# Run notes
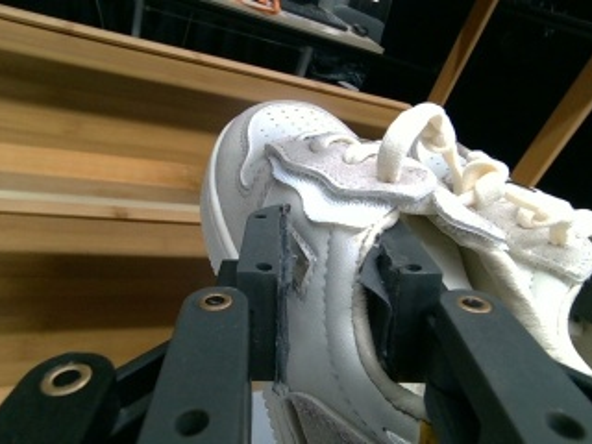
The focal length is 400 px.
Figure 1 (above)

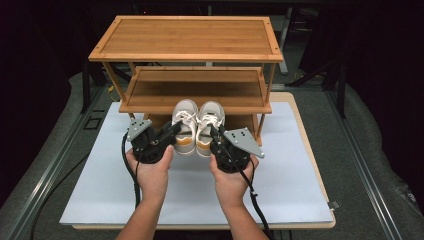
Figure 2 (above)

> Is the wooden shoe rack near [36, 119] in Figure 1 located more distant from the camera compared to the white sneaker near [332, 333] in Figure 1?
Yes
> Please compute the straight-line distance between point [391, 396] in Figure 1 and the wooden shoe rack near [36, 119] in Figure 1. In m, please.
0.207 m
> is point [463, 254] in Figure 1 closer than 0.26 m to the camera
Yes
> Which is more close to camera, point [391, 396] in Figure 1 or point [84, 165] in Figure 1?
Point [391, 396] in Figure 1
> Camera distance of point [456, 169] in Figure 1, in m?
0.136 m
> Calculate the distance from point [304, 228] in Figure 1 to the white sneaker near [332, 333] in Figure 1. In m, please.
0.026 m
